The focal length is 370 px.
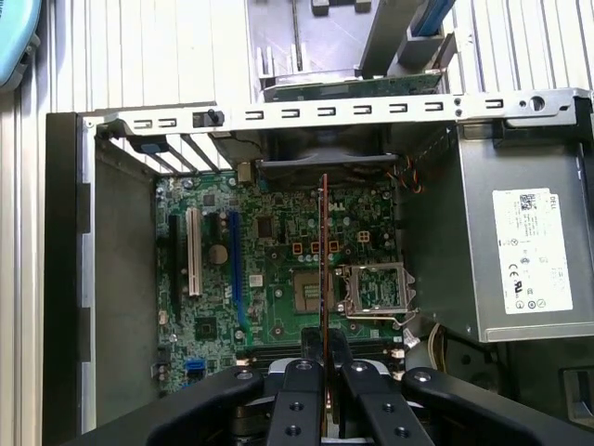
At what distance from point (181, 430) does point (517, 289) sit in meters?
0.22

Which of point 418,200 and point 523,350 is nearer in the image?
point 418,200

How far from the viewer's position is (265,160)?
0.803ft

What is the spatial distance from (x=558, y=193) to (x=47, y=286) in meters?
0.32

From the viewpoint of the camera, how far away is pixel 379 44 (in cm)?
33.9

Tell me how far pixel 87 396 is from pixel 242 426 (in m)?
0.17

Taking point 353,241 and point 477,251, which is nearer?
point 477,251

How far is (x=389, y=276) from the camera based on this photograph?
0.37 metres

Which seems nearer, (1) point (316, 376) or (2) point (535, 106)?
(1) point (316, 376)

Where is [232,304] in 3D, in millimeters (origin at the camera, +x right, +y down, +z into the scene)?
(-65, 78, 369)

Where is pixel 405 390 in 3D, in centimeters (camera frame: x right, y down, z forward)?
(3.2, 4.8, 10.7)

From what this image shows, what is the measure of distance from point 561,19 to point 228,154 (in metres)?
0.41

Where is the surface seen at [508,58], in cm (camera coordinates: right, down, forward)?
(23.5, -18.8, 40.5)

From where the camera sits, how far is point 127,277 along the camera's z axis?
0.32 m

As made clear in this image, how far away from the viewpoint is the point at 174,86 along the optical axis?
399 mm

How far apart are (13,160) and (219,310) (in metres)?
0.28

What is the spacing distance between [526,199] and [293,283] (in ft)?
0.71

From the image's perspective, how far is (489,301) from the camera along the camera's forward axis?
22.8 centimetres

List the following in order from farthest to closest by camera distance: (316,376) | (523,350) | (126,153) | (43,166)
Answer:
1. (43,166)
2. (523,350)
3. (126,153)
4. (316,376)

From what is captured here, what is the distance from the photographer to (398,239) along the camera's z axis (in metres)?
0.38

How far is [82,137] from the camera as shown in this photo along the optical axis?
0.23 metres

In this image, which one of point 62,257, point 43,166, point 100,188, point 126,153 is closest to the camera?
point 62,257

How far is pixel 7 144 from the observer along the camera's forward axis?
1.296ft
